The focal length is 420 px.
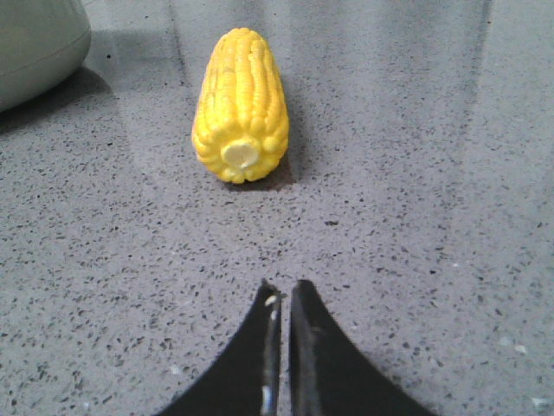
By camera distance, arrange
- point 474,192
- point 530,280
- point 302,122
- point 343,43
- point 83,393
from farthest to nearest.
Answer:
1. point 343,43
2. point 302,122
3. point 474,192
4. point 530,280
5. point 83,393

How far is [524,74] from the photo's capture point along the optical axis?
30.8 cm

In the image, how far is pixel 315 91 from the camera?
31.9 centimetres

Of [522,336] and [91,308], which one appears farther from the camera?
[91,308]

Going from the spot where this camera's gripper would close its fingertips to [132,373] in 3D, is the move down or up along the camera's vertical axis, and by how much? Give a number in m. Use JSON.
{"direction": "down", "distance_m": 0.029}

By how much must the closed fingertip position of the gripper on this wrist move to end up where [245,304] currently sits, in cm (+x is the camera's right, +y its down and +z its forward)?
(-1.4, 1.0, 5.0)

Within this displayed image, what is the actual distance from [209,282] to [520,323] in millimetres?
118

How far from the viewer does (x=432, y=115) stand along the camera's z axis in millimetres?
274

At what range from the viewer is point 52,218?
8.76 inches

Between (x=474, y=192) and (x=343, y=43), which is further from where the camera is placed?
(x=343, y=43)

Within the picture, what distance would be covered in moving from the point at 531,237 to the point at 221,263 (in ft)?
0.438

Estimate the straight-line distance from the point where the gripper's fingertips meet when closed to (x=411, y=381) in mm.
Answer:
53

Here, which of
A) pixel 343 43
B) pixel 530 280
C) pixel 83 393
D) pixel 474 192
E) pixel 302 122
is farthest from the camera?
pixel 343 43

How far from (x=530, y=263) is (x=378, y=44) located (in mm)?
271

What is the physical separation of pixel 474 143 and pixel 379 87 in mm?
95

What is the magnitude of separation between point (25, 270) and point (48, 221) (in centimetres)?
3.5

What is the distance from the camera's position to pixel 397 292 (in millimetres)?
166

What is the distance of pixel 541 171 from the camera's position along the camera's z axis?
218mm

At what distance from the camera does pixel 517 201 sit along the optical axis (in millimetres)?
201

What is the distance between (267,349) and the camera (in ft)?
0.269

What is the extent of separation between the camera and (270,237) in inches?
7.72

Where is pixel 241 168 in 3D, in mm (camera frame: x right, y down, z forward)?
(-20, -15, 214)

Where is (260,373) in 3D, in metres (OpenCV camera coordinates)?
(-0.003, 0.030, 0.074)

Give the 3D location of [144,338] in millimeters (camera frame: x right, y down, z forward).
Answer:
(-51, 52, 159)

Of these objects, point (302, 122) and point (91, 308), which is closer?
point (91, 308)

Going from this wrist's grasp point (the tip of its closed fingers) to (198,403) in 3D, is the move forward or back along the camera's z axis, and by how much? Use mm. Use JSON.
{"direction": "back", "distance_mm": 52}

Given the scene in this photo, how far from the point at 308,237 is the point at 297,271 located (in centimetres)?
2.2
